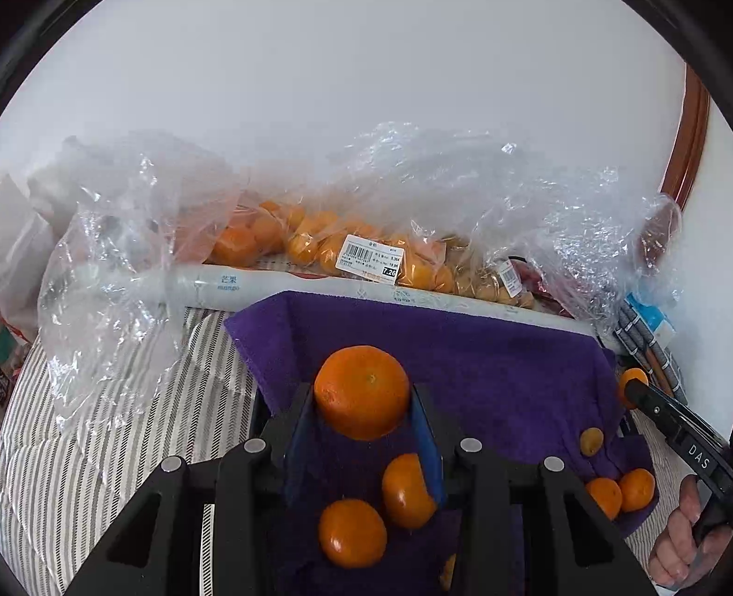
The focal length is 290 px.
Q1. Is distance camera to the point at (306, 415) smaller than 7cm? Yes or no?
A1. no

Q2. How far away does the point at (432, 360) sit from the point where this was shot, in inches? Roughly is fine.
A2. 8in

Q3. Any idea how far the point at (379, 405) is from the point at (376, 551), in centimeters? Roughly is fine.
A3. 7cm

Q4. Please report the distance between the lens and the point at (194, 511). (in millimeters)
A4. 53mm

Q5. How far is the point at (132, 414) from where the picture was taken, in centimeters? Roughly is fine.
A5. 12cm

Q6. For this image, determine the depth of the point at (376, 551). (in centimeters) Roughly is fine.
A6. 9cm

